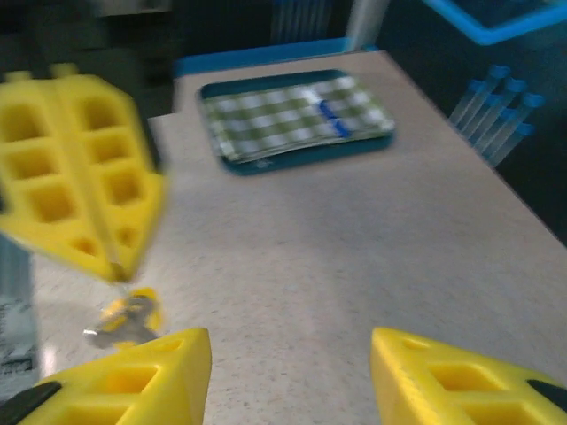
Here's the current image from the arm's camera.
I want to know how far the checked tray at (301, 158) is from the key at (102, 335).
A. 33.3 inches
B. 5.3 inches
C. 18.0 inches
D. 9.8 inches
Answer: C. 18.0 inches
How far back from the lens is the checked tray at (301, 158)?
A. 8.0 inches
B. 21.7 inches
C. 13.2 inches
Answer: B. 21.7 inches
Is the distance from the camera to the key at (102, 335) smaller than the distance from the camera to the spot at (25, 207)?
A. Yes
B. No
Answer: B. No
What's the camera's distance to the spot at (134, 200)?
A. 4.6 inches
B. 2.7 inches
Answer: A. 4.6 inches
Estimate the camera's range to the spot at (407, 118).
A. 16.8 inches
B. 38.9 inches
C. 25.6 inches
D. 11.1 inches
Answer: C. 25.6 inches
